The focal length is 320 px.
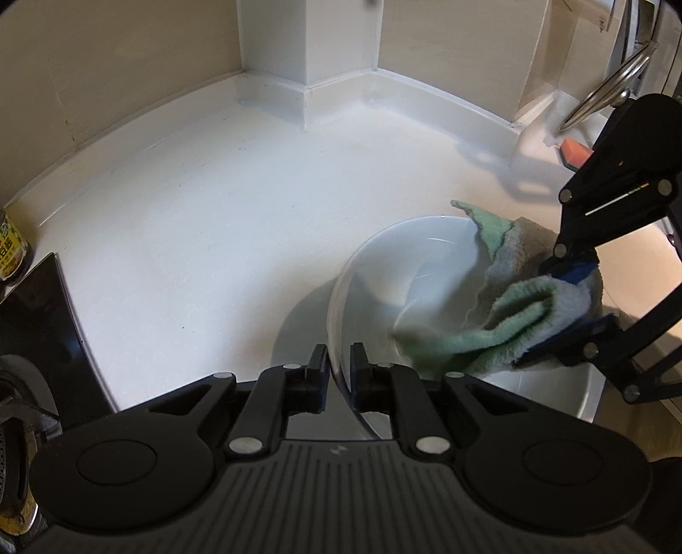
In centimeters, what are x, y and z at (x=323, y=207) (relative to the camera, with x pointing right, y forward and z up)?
(-1.8, 39.2, 9.4)

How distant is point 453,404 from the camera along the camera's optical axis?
8.0 cm

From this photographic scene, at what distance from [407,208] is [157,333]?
1.090 feet

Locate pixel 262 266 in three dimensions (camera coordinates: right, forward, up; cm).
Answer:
(-8.0, 33.4, 1.8)

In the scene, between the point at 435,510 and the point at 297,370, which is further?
the point at 297,370

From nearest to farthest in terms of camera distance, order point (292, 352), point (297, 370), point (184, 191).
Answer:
point (297, 370)
point (292, 352)
point (184, 191)

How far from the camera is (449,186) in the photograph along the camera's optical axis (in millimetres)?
439

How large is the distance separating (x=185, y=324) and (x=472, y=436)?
0.948 feet

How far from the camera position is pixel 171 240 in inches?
13.79

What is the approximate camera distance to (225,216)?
1.235 ft

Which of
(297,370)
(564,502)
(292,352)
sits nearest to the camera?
(564,502)

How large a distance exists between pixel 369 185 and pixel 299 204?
4.06 inches

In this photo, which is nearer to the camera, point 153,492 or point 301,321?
point 153,492

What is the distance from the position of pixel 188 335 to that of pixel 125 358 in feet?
0.244

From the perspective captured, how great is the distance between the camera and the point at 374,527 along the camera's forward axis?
0.127 ft

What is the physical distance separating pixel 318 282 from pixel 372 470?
0.276 metres

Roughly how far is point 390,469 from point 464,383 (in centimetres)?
4.5

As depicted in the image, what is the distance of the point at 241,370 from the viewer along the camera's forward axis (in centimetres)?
26.6

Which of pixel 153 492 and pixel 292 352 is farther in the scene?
pixel 292 352

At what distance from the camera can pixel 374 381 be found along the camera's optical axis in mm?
106

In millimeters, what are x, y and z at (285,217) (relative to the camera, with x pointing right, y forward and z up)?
(-63, 379, 79)

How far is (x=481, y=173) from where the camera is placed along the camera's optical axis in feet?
1.542

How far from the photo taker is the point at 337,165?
17.69 inches
